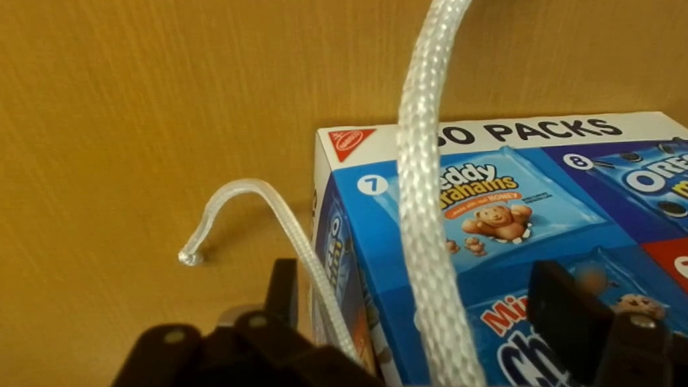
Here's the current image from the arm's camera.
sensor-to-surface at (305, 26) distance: 242 mm
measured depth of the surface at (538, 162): 264 mm
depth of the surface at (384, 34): 254 mm
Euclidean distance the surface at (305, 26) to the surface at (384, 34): 42 mm
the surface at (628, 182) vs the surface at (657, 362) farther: the surface at (628, 182)
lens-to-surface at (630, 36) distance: 287 mm
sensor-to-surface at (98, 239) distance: 297 mm
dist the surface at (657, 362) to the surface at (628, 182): 183 mm
